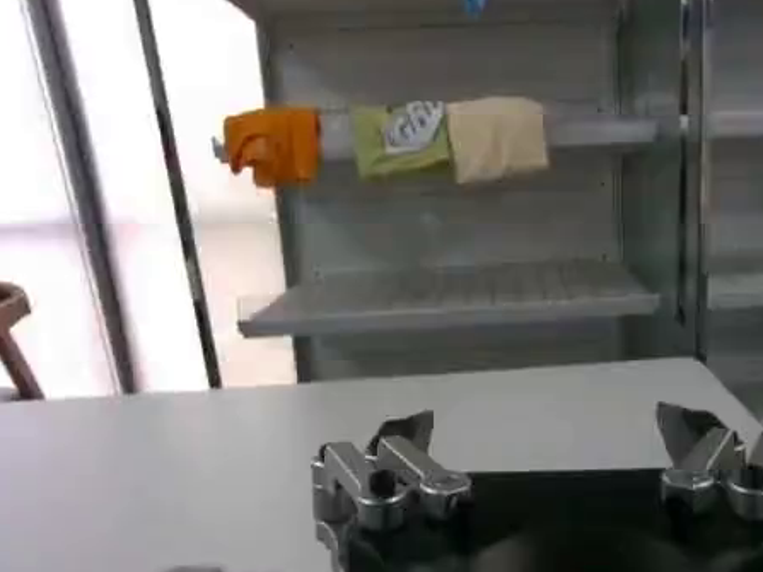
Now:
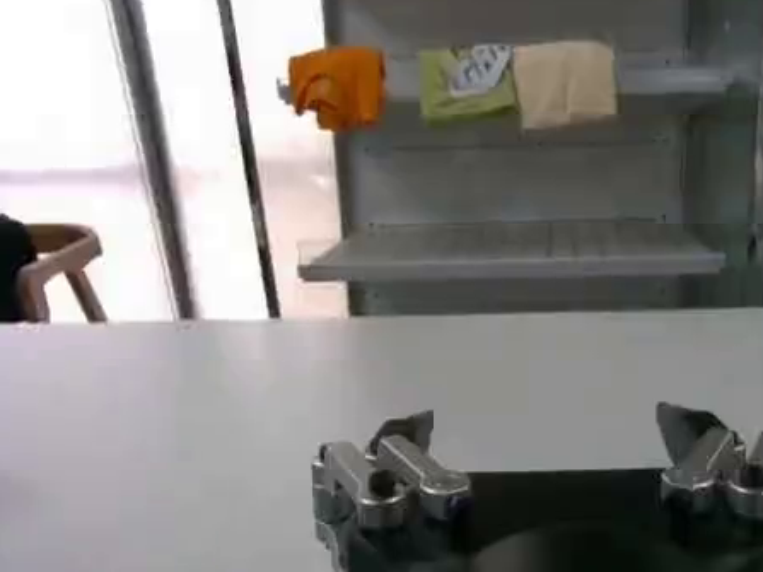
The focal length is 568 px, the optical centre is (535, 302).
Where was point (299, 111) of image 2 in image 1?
[235, 170]
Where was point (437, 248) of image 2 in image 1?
[381, 298]
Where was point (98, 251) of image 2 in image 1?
[26, 310]
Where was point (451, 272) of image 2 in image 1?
[394, 323]
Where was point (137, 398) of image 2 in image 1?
[52, 486]
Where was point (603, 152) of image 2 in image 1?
[543, 198]
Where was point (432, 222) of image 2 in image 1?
[377, 271]
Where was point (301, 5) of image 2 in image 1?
[240, 61]
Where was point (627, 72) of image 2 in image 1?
[557, 126]
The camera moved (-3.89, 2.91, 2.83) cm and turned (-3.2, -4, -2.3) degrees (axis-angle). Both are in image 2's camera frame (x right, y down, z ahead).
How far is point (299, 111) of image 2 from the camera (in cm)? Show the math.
Match in image 1: (235, 170)
Lens distortion: small
With the camera's turn undone = (235, 170) rotated by (3.2, 4, 2.3) degrees = (286, 130)
Shift in y = 130 - 111 = 19 px
Pixels from centre = 130 - 302 = -172 px
Depth = (focal length × move down - pixels from centre × move ahead) / shift = (568 × 2.91 - (-172) × 2.83) / 19 = (1652.88 - (-486.76)) / 19 = 2139.64 / 19 = 112.6 cm
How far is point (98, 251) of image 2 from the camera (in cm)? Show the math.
Match in image 1: (26, 310)
Lens distortion: too large to triangulate
Depth by eye ≈ 160.1 cm
